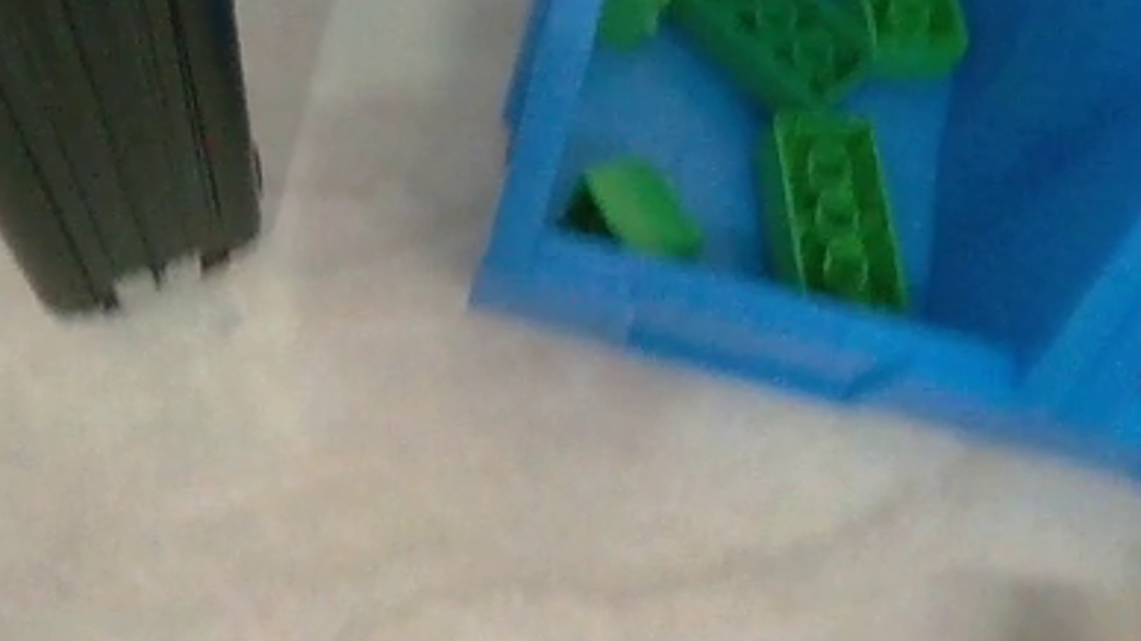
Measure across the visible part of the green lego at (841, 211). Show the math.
True size ≈ 3.7 cm
Opposite edges: (766, 226), (890, 202)
Apparent size = √((890 − 766)² + (226 − 202)²) = 126 px
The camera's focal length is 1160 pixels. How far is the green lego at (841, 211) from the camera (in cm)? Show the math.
Distance = focal length × true size / apparent size = 1160 × 3.7 / 126 = 34.1 cm
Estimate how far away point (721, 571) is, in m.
0.328
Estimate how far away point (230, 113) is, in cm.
26.4
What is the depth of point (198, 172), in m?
0.276
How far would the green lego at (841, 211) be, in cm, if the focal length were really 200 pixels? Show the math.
Distance = focal length × true size / apparent size = 200 × 3.7 / 126 = 5.9 cm
